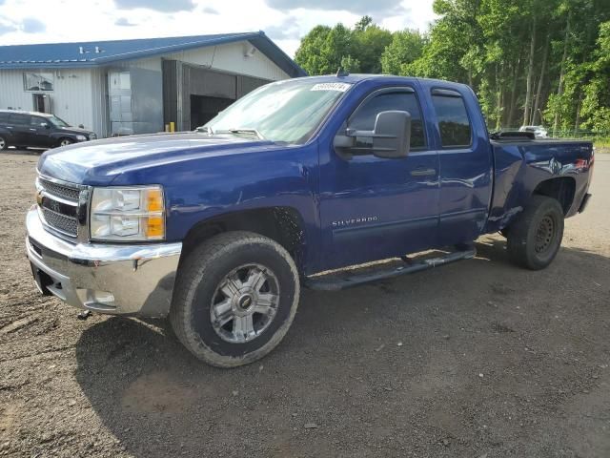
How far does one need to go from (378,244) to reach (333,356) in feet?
3.24

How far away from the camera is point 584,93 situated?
4184cm

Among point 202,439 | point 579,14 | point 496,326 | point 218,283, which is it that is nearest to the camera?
point 202,439

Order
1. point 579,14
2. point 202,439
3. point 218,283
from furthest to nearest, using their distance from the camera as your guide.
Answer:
1. point 579,14
2. point 218,283
3. point 202,439

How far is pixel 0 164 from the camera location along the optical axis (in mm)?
14406

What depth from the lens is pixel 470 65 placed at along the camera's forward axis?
170 ft

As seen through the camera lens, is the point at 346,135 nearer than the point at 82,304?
No

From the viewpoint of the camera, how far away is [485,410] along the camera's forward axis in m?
2.97

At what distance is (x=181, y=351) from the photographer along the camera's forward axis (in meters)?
3.52

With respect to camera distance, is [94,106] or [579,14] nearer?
[94,106]

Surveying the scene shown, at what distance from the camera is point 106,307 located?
296 cm

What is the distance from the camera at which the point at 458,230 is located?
4.71 meters

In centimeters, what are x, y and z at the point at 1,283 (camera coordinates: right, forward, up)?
(-271, 451, -49)

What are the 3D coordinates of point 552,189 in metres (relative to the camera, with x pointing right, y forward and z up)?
(2.95, 6.03, 0.47)

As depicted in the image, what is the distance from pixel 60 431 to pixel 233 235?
4.72 ft

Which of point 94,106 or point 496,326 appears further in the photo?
point 94,106

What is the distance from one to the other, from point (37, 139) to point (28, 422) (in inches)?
743

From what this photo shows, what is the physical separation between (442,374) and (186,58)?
74.3ft

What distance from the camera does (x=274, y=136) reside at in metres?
3.77

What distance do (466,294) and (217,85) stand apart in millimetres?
22374

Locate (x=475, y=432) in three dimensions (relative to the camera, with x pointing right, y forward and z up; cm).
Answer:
(93, 276, -111)

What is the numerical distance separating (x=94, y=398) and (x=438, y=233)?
3.05 m

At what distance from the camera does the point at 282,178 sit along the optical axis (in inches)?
131
